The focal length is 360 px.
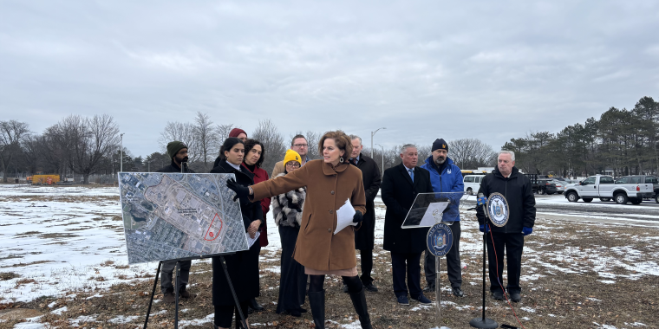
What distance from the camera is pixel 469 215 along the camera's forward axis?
16.5 meters

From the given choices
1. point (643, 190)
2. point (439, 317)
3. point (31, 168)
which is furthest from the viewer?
point (31, 168)

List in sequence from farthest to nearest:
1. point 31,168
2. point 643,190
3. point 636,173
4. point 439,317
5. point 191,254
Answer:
point 31,168 → point 636,173 → point 643,190 → point 439,317 → point 191,254

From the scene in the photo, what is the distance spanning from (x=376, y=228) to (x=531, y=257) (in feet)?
16.3

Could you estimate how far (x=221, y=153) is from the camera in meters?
3.48

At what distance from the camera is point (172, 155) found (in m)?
4.39

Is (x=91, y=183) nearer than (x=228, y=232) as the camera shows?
No

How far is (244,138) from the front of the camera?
4.34 metres

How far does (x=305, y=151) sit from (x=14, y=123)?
95284 millimetres

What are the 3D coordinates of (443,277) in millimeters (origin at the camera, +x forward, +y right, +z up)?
(5551, 1761, -1747)

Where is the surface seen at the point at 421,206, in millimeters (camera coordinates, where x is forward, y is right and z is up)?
(3596, 924, -421)

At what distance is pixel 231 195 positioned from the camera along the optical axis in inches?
120

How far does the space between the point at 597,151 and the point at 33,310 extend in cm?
6948

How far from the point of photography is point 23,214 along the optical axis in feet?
46.4

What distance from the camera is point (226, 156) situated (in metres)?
3.44

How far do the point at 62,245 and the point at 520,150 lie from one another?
79.7 m

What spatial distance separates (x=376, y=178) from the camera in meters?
4.94

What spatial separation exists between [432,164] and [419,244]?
4.02 ft

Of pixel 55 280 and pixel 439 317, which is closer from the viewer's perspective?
pixel 439 317

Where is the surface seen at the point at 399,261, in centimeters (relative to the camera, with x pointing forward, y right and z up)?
(448, 87, -121)

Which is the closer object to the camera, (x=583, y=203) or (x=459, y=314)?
(x=459, y=314)

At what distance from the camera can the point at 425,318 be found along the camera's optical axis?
3.90 metres

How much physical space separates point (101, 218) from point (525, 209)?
13720 millimetres
